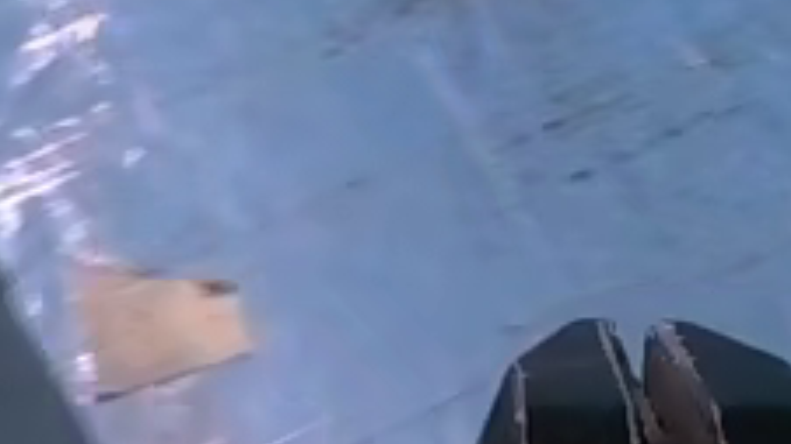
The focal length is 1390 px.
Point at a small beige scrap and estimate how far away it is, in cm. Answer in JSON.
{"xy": [159, 326], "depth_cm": 20.5}
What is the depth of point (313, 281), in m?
0.206
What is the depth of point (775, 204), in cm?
20.2
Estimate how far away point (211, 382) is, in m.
0.198
